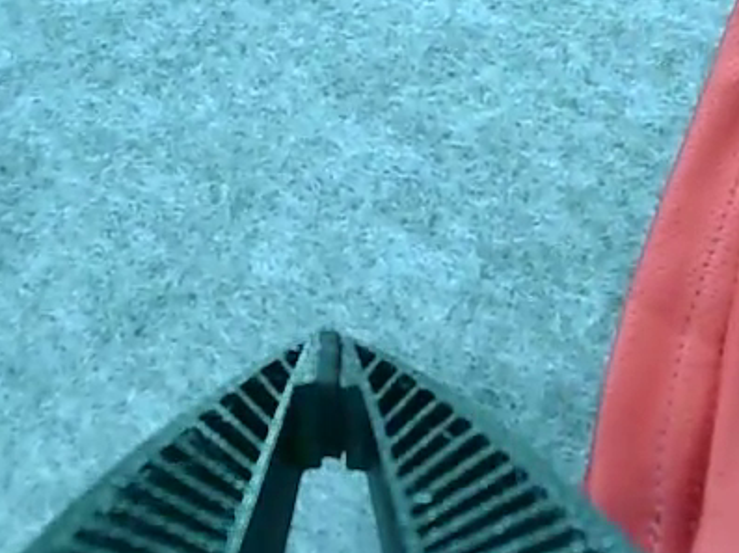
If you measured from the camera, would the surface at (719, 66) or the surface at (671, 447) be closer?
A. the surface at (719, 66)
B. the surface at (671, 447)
B
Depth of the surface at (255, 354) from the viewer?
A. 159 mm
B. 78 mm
A
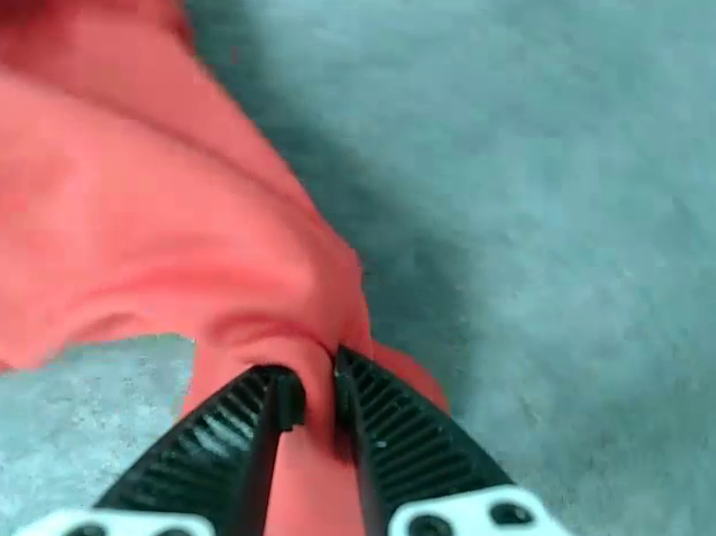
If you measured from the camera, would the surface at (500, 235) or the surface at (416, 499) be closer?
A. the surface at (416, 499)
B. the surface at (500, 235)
A
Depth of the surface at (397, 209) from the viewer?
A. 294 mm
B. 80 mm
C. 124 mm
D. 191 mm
D
